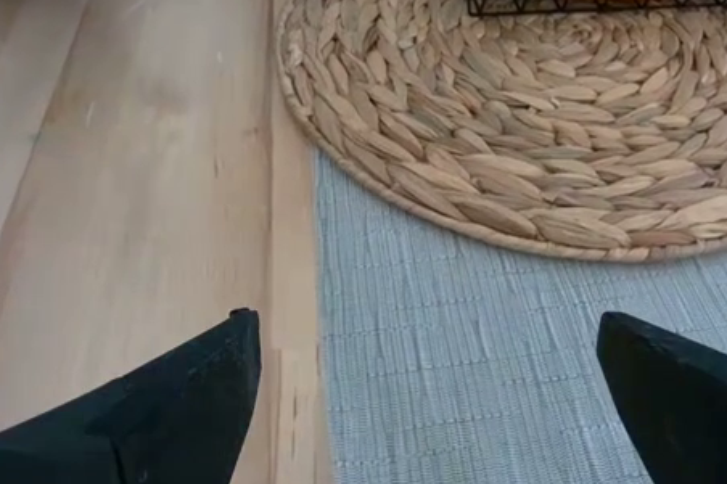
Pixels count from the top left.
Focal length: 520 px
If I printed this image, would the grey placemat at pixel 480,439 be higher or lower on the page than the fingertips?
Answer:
Lower.
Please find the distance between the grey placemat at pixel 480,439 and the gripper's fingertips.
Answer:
120 millimeters.
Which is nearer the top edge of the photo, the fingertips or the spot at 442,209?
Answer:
The spot at 442,209.
